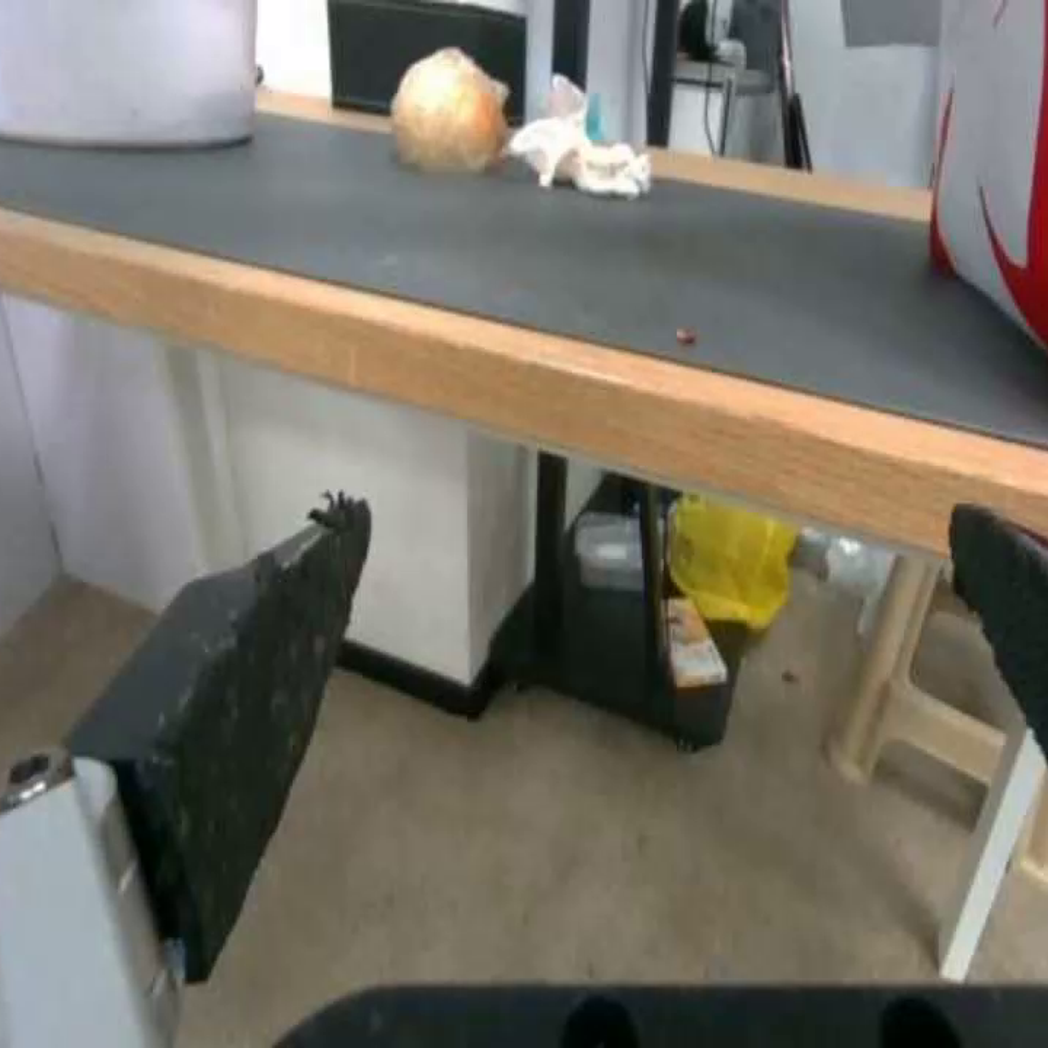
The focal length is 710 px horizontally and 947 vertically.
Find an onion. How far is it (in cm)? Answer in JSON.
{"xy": [449, 106], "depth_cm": 53.3}
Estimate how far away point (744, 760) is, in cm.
122.2
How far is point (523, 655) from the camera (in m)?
1.273
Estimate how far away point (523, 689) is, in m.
1.292
